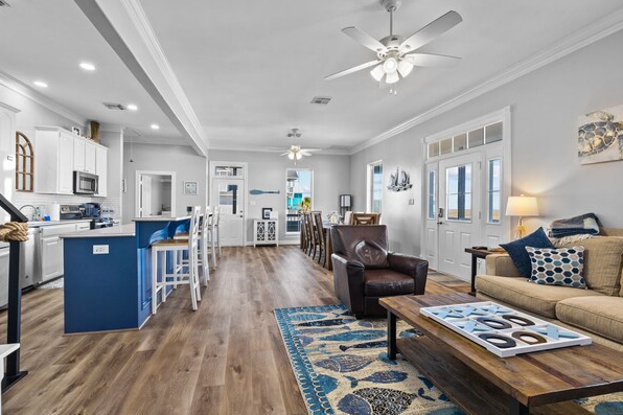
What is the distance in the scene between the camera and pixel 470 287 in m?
4.17

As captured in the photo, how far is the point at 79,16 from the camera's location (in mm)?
2764

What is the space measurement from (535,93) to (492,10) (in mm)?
1417

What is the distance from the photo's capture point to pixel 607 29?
2.96m

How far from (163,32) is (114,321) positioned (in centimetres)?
276

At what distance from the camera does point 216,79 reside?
13.8 feet

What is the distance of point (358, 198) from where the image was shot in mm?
8864

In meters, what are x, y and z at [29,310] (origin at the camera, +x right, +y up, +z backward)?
(-3.00, -1.10, -3.23)

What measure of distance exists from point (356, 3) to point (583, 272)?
9.82 feet

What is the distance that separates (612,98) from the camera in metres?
2.96

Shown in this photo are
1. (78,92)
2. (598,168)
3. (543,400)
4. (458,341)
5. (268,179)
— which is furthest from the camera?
(268,179)

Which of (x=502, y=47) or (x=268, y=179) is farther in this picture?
(x=268, y=179)

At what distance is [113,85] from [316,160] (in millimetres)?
5687

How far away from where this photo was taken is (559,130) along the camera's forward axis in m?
3.41

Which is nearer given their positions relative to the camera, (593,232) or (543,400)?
(543,400)

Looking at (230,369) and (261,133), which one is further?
(261,133)

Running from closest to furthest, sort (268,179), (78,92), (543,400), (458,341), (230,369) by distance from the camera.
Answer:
(543,400) < (458,341) < (230,369) < (78,92) < (268,179)

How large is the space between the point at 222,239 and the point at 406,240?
4.86 m

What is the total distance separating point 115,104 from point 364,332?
5209 mm

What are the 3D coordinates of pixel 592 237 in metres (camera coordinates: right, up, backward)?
(2.47, -0.27, -2.82)

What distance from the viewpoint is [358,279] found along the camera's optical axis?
3030mm

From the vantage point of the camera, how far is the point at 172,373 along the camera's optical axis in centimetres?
207

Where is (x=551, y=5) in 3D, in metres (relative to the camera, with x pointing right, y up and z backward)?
(2.03, 1.71, -2.72)
